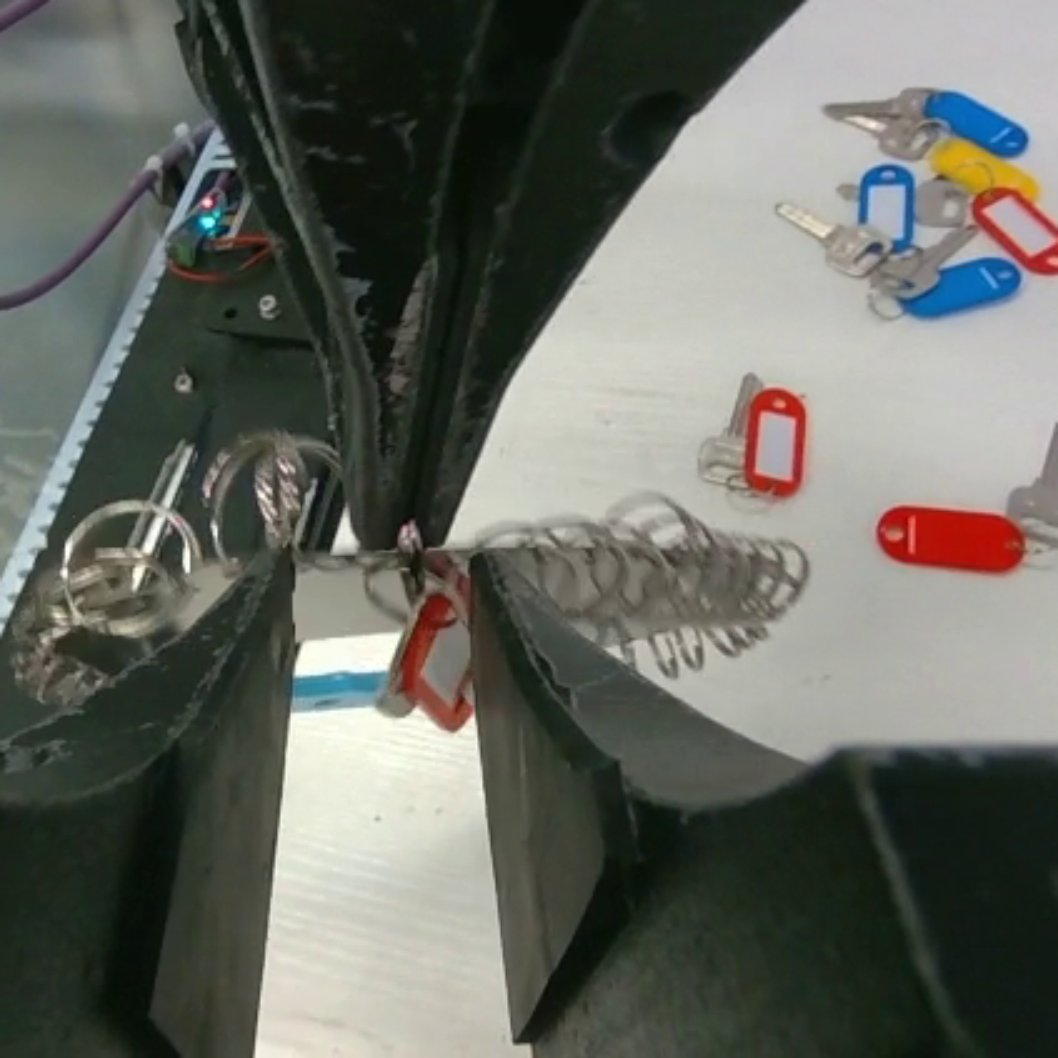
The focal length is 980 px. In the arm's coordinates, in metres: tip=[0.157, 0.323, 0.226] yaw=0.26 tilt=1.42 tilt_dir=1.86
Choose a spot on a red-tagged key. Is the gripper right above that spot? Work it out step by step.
Red-tagged key: at (949, 539)
Where the gripper would land: (382, 571)
Gap right in the picture ≈ 0.169 m
Gap up in the picture ≈ 0.091 m
Picture right, in the arm's axes = (cos(yaw), sin(yaw)) = (cos(0.26), sin(0.26)) = (0.966, 0.257)
Picture up, in the arm's axes = (-sin(yaw), cos(yaw)) = (-0.257, 0.966)
Move = gap right × picture right + gap up × picture up = 0.169 × (0.966, 0.257) + 0.091 × (-0.257, 0.966) = (0.140, 0.131) m
New position = tip + move = (0.157, 0.323) + (0.140, 0.131) = (0.297, 0.454) m
Distance to move = √(0.140² + 0.131²) = 0.192 m
Lined up (within 0.02 m)? 0.192 ≥ 0.02, so no
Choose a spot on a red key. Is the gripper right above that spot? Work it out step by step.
Red key: at (776, 421)
Where the gripper would land: (382, 571)
Gap right in the picture ≈ 0.120 m
Gap up in the picture ≈ 0.147 m
Picture right, in the arm's axes = (cos(yaw), sin(yaw)) = (cos(0.26), sin(0.26)) = (0.966, 0.257)
Picture up, in the arm's axes = (-sin(yaw), cos(yaw)) = (-0.257, 0.966)
Move = gap right × picture right + gap up × picture up = 0.120 × (0.966, 0.257) + 0.147 × (-0.257, 0.966) = (0.078, 0.173) m
New position = tip + move = (0.157, 0.323) + (0.078, 0.173) = (0.235, 0.496) m
Distance to move = √(0.078² + 0.173²) = 0.190 m
Lined up (within 0.02 m)? 0.190 ≥ 0.02, so no
